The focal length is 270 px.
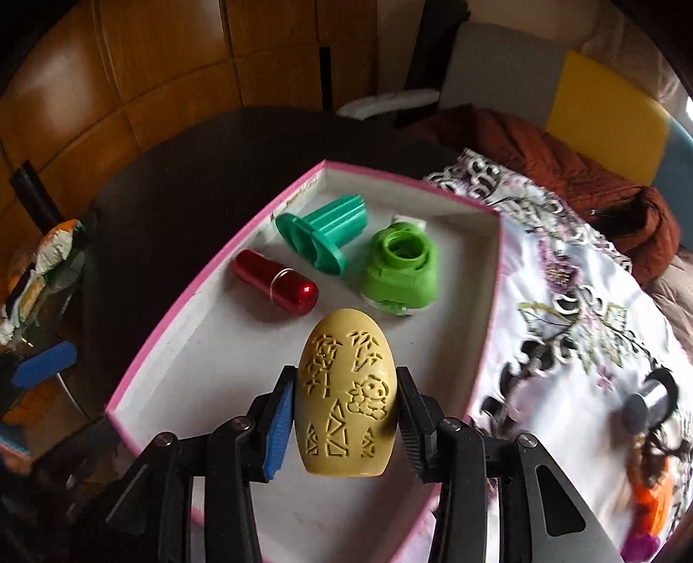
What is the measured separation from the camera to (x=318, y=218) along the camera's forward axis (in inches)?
7.40

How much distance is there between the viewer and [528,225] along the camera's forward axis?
240 millimetres

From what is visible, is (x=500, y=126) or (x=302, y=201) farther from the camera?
(x=500, y=126)

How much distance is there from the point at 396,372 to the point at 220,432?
0.07m

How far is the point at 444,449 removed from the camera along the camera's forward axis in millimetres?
70

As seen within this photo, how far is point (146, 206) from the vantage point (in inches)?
12.09

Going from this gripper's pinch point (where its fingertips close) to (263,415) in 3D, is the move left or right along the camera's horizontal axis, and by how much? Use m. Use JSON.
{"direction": "left", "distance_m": 0.029}

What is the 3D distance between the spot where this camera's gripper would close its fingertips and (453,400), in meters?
0.07

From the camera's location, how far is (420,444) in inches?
2.82

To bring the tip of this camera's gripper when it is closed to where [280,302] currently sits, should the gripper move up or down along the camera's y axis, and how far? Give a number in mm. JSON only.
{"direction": "up", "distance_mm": 37}

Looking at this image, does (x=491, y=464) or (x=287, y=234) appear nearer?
(x=491, y=464)

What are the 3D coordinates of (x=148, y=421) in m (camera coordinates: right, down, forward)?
(-0.142, 0.086, 0.140)

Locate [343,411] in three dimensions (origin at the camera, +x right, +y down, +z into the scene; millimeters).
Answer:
(0, 40, 93)

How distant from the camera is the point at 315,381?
0.10 m

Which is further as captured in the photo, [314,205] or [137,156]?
[137,156]

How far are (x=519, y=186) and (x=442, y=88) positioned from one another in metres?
0.72

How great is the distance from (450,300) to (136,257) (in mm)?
336

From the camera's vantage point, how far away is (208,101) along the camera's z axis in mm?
598

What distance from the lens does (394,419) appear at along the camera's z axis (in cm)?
9.7

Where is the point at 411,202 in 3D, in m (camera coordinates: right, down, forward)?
(0.064, -0.096, 0.236)

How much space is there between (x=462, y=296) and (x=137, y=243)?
14.56 inches

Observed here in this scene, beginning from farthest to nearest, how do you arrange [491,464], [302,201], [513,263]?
[302,201], [513,263], [491,464]

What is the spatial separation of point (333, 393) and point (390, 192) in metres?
0.21

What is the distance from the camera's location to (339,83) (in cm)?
87.8

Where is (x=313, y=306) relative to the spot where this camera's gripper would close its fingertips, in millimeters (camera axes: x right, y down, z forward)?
(-22, -34, 52)

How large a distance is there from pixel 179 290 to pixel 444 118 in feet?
2.54

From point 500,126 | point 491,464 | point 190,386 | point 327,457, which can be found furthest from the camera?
point 500,126
